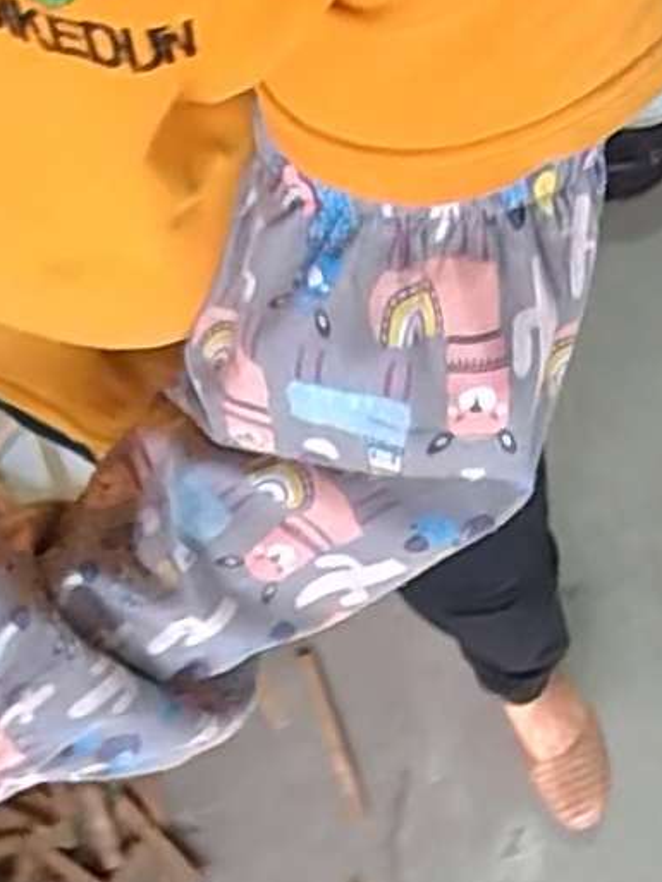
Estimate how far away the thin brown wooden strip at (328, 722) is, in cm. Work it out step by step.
Opposite edges: (305, 648), (361, 818)
Real span ~ 19.4 cm
Span in the image = sqrt((361 - 305)**2 + (818 - 648)**2) = 179 px
Focal length ~ 1120 px
Depth = focal length * real span / span in the image = 1120 * 19.4 / 179 = 121.4 cm
